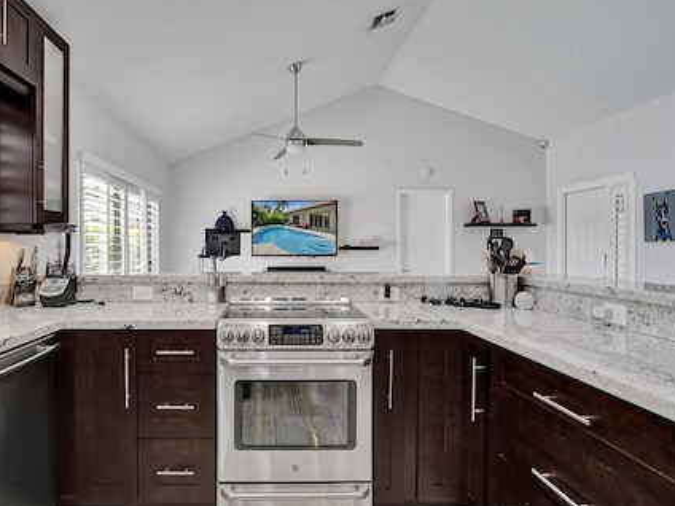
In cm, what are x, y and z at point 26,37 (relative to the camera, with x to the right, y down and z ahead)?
(-141, -98, 187)

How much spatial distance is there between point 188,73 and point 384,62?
2862 millimetres

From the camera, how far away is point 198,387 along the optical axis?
1.99 meters

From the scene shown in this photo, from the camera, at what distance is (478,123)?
6.71 meters

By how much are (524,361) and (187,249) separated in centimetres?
535

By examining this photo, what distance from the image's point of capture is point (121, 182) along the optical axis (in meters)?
3.92

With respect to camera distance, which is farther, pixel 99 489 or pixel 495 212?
pixel 495 212

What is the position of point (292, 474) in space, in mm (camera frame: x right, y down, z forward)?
(-214, 990, 2028)

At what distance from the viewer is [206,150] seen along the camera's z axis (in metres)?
6.18

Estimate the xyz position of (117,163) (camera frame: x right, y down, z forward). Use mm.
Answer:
(-1943, -791, 3749)

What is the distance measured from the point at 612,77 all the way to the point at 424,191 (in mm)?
2524

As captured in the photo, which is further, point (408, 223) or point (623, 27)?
point (408, 223)

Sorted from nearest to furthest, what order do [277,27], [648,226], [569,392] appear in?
[569,392] → [277,27] → [648,226]

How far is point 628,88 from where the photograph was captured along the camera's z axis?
4676 mm

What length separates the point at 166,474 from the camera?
198cm

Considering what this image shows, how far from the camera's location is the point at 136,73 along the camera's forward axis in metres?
3.02

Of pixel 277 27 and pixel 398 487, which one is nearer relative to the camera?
pixel 398 487

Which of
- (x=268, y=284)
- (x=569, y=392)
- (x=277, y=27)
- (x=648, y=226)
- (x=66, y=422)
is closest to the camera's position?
(x=569, y=392)

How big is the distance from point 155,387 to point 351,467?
95cm

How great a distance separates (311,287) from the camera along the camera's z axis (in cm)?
274

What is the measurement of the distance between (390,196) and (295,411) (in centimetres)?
479

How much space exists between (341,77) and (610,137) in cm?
304

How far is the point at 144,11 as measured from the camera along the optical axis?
2366 millimetres
